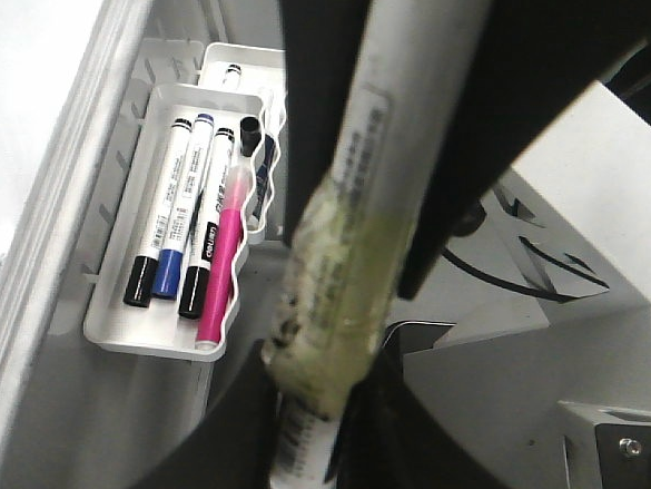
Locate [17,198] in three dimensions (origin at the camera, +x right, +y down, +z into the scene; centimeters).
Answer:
(-11.1, -1.6, 19.7)

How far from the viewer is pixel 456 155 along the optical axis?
78mm

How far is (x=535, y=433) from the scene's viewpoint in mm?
489

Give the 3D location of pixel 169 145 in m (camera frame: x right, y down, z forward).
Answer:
(-0.114, -0.073, 0.400)

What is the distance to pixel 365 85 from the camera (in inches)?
2.79

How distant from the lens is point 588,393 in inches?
17.29

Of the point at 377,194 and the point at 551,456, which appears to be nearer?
the point at 377,194

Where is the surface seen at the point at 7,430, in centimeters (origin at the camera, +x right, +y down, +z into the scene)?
(-10.1, 5.9, 17.7)

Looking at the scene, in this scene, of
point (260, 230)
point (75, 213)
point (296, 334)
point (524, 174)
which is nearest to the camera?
point (296, 334)

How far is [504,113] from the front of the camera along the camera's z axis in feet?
0.238

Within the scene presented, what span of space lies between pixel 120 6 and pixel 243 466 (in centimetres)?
23.3

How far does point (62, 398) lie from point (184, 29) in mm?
320

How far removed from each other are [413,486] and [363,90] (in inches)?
1.95

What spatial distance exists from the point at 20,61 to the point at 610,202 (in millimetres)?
359

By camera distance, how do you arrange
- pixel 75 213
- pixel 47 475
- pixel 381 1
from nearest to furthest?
pixel 381 1
pixel 75 213
pixel 47 475

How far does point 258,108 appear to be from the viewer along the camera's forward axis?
419 mm

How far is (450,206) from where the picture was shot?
83 millimetres

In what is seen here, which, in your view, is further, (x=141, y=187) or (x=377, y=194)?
(x=141, y=187)

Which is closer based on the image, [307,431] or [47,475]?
[307,431]

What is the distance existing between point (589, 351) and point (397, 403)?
0.414m

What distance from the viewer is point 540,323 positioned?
551 millimetres

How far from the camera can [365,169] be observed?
7.6 centimetres

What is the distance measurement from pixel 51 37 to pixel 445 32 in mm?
207
